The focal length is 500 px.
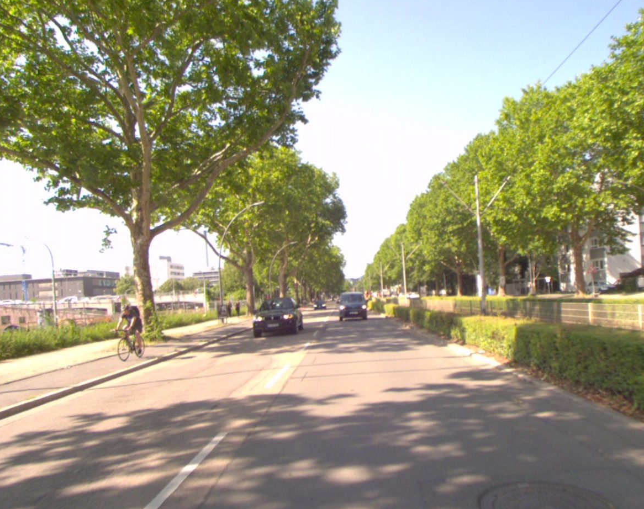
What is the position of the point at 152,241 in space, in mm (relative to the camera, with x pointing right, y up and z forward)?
(-6994, 449, 21647)

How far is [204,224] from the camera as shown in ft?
132

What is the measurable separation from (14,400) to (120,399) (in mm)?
2107

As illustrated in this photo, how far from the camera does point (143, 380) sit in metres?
12.3

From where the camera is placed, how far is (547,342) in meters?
7.57

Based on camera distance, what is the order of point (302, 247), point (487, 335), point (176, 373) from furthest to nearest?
1. point (302, 247)
2. point (176, 373)
3. point (487, 335)

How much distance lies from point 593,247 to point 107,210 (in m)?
61.6

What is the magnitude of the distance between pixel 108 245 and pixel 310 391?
1669 centimetres

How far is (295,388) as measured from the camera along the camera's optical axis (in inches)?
358

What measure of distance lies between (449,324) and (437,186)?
193 ft

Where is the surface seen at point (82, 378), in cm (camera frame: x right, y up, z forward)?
(-587, -310, 1258)

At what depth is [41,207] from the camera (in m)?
18.2

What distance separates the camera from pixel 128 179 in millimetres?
19597

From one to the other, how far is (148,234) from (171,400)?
43.0ft

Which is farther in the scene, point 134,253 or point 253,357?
point 134,253

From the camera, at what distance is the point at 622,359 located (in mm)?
5448

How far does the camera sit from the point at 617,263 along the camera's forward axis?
6123 cm

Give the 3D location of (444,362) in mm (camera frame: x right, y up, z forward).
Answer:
(2858, -2506, 11284)

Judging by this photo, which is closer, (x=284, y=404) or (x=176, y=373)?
(x=284, y=404)

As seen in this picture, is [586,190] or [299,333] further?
[586,190]

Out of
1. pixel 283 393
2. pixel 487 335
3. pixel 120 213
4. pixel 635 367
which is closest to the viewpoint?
pixel 635 367

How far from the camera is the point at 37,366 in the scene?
1527 cm

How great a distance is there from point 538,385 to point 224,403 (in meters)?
5.19
